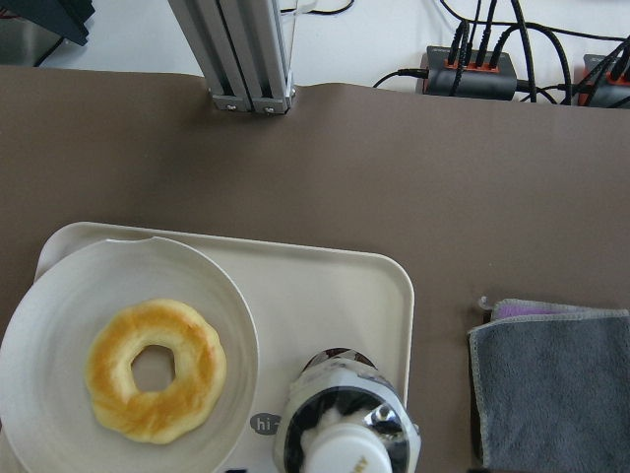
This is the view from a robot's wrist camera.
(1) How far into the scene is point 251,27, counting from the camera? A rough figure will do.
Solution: Approx. 29 centimeters
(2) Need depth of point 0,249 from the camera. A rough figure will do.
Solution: Approx. 39 centimeters
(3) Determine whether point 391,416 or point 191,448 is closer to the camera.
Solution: Point 391,416
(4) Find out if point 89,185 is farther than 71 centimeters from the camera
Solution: No
